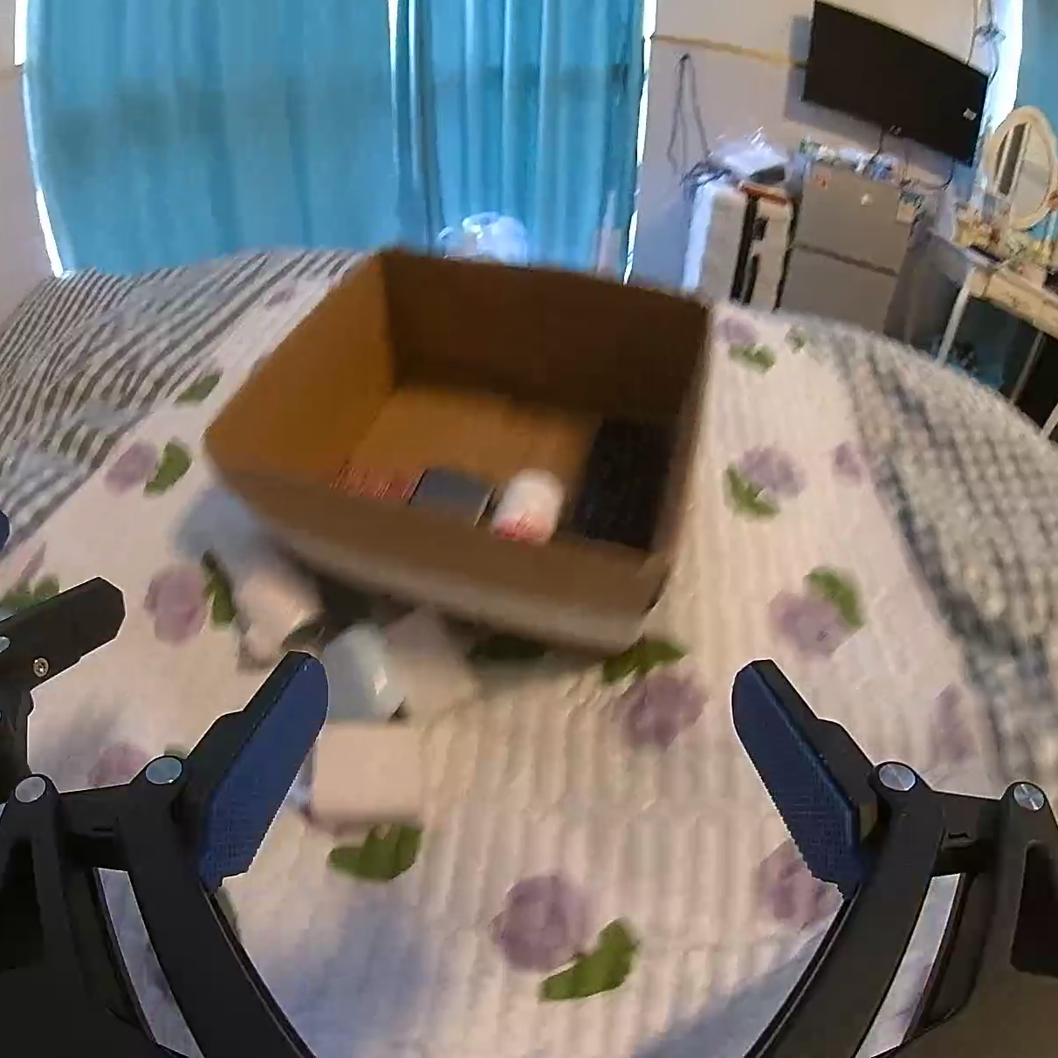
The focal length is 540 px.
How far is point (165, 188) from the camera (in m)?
0.855
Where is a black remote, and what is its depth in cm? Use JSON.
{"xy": [621, 478], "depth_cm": 32.0}
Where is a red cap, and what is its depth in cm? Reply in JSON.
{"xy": [529, 500], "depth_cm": 29.1}
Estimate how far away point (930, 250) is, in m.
1.370
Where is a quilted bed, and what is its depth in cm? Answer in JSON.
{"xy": [708, 779], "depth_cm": 21.2}
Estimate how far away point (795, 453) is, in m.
0.355
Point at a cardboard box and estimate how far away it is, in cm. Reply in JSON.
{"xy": [446, 570], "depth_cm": 22.6}
